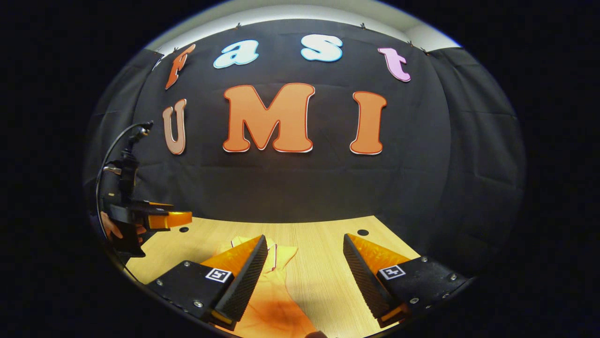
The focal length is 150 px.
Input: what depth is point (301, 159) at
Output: 56.9cm
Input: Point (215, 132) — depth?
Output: 50.7cm
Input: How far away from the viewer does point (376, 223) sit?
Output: 61.3cm
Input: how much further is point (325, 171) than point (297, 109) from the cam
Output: 9.0cm
